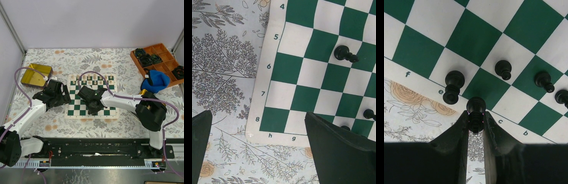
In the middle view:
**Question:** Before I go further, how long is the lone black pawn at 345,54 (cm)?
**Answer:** I'd guess 3.0 centimeters.

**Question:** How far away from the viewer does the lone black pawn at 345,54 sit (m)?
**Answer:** Looks like 0.210 meters.

